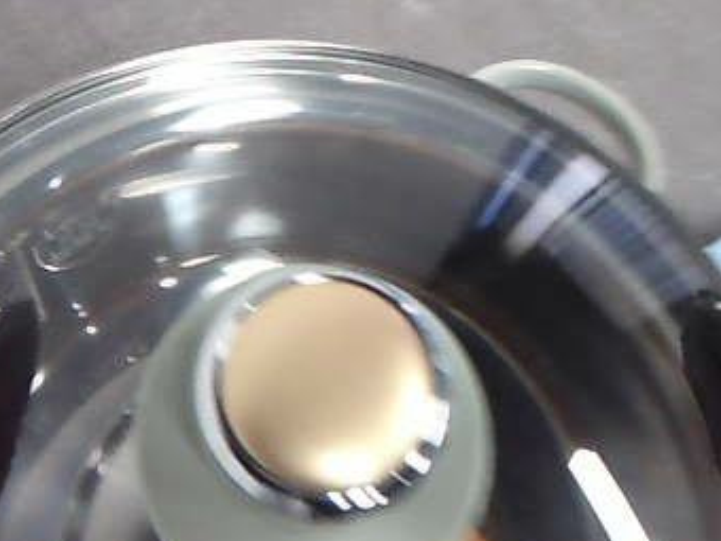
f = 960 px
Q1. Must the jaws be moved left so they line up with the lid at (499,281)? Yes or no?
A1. No.

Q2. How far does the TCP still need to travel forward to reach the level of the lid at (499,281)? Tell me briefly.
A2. The lid at (499,281) is 149 mm ahead.

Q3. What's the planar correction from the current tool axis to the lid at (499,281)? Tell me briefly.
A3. It's 42 mm to the right and 76 mm down.

